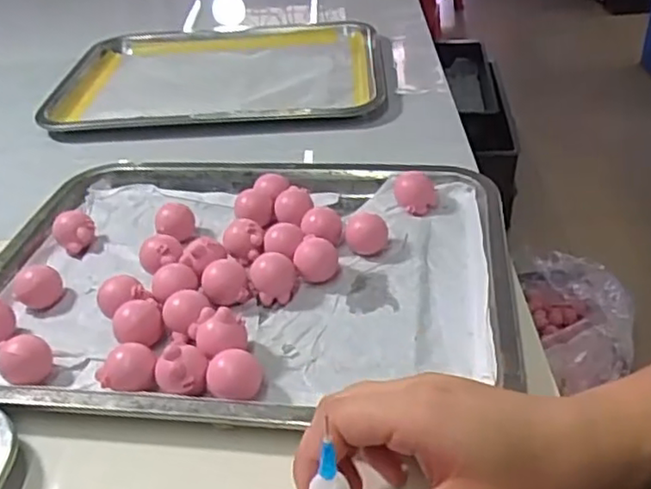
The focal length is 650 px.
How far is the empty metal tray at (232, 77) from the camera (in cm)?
74.3
